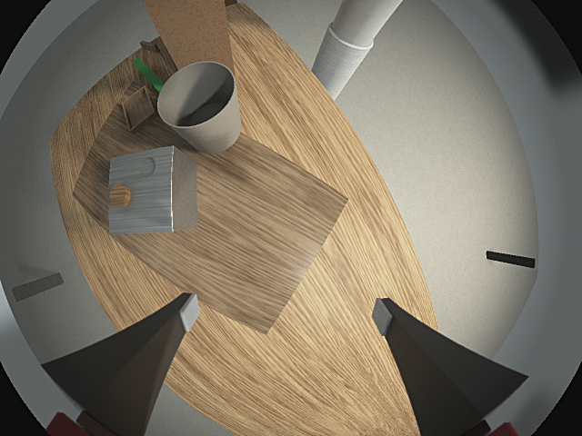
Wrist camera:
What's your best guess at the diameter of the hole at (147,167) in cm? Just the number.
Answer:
2.0
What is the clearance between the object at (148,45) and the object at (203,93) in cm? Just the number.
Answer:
18.5
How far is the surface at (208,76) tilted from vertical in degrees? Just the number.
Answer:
2
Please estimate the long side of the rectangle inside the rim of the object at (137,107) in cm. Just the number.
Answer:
6.1
